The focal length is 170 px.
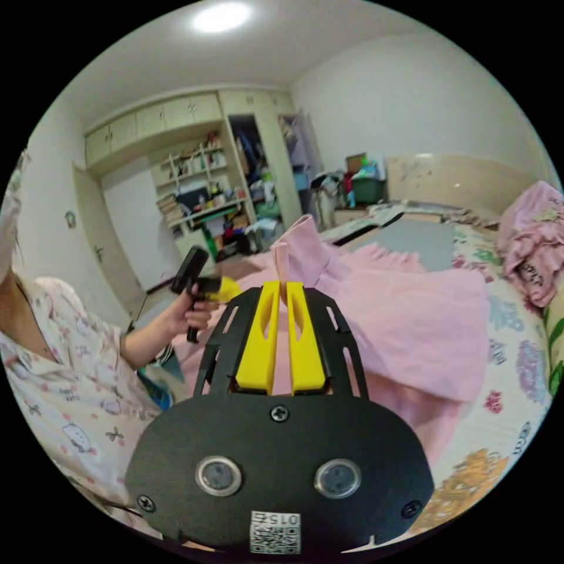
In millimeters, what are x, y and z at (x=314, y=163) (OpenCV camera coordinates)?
(649, -2318, 2572)

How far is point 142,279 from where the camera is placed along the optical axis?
2.517m

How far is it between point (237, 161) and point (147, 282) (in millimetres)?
2667

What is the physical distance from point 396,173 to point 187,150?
10.646 feet

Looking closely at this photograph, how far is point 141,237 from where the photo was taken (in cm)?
228.7

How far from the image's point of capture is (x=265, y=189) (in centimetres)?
245.5

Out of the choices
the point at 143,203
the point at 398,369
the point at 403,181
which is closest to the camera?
the point at 398,369

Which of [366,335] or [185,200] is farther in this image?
[185,200]

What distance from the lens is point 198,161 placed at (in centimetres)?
216.7

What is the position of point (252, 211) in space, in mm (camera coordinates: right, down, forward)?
(-426, -1232, 2516)

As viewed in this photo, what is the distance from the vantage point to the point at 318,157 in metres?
2.433

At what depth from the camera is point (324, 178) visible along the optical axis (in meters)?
2.173

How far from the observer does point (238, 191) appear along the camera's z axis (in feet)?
7.826

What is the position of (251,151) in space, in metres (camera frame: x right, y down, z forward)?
(-0.461, -2.224, 2.172)

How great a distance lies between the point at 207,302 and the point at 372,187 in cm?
230.7

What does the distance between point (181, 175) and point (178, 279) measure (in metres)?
2.967

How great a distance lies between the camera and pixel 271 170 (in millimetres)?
2373

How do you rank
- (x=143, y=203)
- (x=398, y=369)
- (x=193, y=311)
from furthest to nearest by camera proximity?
(x=143, y=203), (x=193, y=311), (x=398, y=369)

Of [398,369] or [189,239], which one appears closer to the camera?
[398,369]

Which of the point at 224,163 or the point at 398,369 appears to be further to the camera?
the point at 224,163

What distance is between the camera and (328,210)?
2301mm

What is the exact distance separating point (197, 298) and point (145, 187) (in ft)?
10.570

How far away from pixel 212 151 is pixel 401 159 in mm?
2943
